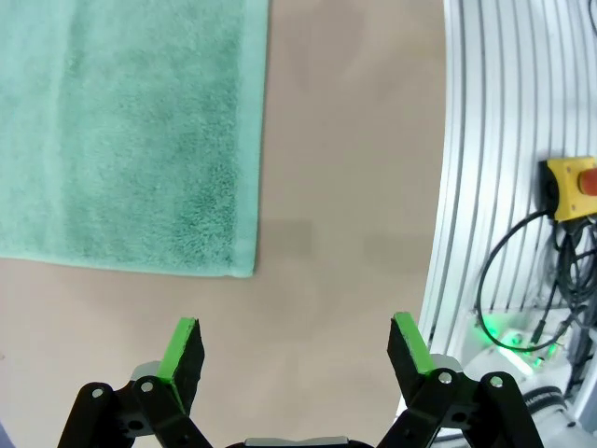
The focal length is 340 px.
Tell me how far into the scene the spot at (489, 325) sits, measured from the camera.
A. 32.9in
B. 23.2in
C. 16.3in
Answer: C
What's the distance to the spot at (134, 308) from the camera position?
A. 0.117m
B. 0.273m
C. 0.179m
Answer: B
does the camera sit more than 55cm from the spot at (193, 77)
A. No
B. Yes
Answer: A
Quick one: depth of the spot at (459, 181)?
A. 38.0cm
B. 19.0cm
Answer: A
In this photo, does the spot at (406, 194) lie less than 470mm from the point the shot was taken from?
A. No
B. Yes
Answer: B
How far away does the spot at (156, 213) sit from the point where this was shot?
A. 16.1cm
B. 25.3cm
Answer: B
